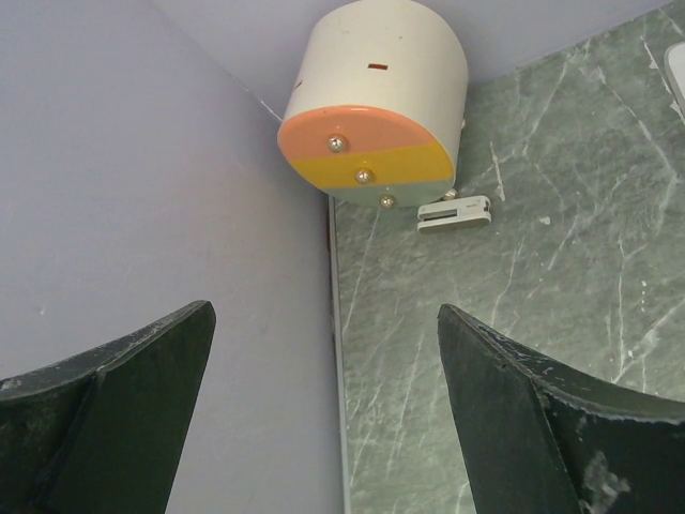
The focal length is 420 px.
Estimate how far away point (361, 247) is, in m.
0.698
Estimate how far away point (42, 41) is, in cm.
38.6
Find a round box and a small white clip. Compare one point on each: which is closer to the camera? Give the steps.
Round box: pixel (369, 131), depth ≈ 48.6 cm
Small white clip: pixel (462, 213), depth ≈ 59.6 cm
Compare the depths: 48.6 < 59.6
Answer: round box
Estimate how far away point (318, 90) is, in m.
0.493
